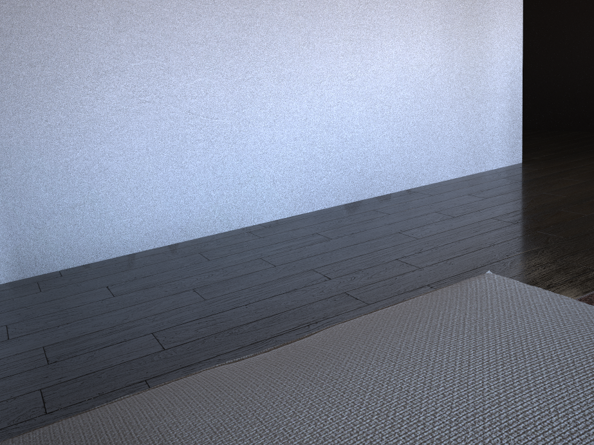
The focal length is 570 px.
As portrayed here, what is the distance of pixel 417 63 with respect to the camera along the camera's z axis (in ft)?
11.6

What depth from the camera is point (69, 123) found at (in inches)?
103

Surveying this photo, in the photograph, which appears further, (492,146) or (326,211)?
(492,146)

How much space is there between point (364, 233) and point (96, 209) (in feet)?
4.29

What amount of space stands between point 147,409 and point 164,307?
1372 millimetres

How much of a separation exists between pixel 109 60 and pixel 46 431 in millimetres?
2187

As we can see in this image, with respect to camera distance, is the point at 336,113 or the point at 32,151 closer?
the point at 32,151

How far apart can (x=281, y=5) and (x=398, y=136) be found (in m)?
1.09

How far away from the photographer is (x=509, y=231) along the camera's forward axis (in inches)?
103

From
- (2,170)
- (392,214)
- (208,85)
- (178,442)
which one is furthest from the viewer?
(392,214)

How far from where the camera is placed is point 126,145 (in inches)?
109

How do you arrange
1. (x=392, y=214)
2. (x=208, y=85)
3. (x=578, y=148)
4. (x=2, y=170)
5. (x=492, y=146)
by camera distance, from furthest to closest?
(x=578, y=148)
(x=492, y=146)
(x=392, y=214)
(x=208, y=85)
(x=2, y=170)

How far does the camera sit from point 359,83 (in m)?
3.35

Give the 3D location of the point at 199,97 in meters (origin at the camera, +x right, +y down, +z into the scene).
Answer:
(-0.49, -0.64, 2.90)

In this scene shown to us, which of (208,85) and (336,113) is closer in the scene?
(208,85)

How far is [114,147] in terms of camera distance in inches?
108

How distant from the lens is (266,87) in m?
3.06

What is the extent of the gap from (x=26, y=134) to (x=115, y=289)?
822mm

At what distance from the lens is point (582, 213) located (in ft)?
9.15

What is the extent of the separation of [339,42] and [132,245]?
1.61m

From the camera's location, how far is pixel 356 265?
2389mm

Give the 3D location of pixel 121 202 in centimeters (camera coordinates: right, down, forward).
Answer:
(-86, -10, 280)

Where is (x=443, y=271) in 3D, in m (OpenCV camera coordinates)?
(0.57, 0.19, 2.22)
